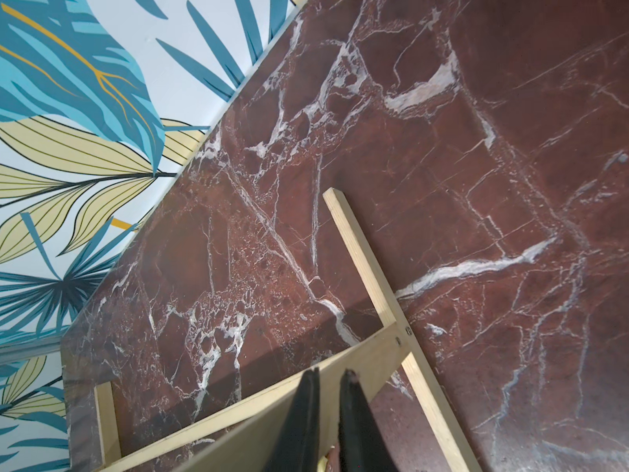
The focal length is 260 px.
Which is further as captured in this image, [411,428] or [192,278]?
[192,278]

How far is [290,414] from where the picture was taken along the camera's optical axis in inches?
2.91

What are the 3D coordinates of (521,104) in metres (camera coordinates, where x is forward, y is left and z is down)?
(0.189, -0.154, -0.091)

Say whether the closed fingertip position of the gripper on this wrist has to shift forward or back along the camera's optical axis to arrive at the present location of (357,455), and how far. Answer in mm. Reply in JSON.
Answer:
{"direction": "back", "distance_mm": 35}

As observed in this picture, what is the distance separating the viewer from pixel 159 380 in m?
0.447

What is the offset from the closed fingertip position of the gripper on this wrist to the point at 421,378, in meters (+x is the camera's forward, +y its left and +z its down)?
(0.110, -0.079, 0.055)

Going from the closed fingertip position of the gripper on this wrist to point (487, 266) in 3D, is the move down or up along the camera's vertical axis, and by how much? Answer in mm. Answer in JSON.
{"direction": "up", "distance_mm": 28}

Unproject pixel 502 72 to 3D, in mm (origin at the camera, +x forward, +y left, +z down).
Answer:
(197, -146, -118)

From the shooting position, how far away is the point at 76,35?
11.58 inches

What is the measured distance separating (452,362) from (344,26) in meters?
0.322

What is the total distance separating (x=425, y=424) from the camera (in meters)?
0.214

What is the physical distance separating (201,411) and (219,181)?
30.3 centimetres

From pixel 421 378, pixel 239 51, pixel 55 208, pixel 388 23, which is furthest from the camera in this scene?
pixel 55 208

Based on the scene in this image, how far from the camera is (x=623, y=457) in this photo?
0.151 meters

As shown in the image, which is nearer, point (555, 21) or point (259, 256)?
point (555, 21)

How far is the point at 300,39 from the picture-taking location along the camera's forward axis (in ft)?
1.041

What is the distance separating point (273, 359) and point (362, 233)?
175mm

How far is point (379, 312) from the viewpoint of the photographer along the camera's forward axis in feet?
0.745

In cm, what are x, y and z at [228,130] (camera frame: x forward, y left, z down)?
(38.5, 12.2, -14.1)

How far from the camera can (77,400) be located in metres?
0.640

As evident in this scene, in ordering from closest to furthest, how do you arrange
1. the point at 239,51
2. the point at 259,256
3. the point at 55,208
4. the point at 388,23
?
1. the point at 388,23
2. the point at 259,256
3. the point at 239,51
4. the point at 55,208

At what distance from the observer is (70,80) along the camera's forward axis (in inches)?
12.74

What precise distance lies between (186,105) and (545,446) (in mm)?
518

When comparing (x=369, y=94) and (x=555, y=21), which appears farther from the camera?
(x=369, y=94)

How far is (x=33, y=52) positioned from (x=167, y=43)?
0.425 feet

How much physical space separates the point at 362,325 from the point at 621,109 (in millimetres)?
234

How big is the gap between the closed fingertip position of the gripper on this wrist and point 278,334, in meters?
0.226
